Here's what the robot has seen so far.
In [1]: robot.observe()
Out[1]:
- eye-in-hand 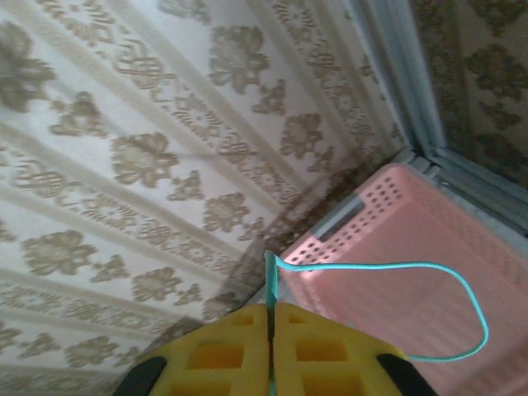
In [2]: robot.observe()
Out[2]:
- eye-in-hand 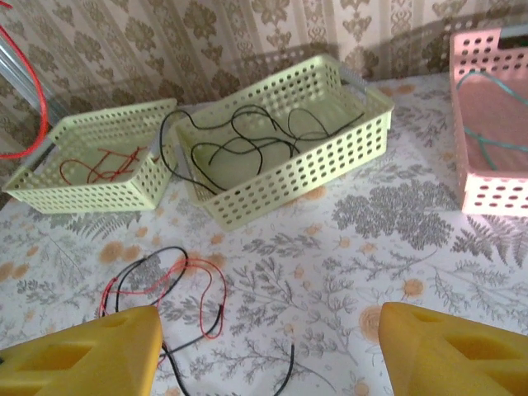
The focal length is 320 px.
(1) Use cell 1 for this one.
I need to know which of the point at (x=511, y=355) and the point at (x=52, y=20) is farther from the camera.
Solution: That would be the point at (x=511, y=355).
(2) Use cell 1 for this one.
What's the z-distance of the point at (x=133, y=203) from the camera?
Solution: Approximately 35.6 centimetres.
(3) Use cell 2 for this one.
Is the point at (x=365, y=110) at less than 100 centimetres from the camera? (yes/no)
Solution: Yes.
